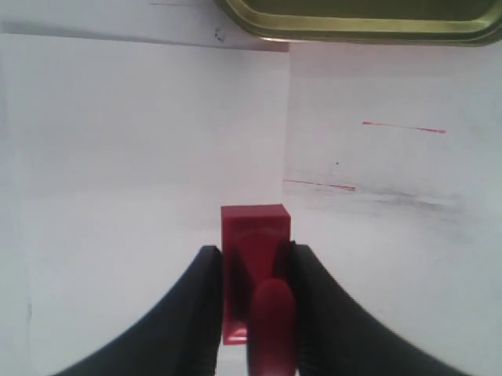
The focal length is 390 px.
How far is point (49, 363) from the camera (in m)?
0.183
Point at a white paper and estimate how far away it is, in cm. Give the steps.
Pixel: (138, 137)
Edge pixels: (20, 205), (281, 180)
Size in the image = sqrt((281 - 20)**2 + (205 - 180)**2) = 262 px
True size ~ 11.1 cm
Depth = focal length * true size / size in the image = 390 * 11.1 / 262 = 16.5 cm
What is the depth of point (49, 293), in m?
0.175
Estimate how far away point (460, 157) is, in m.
0.180
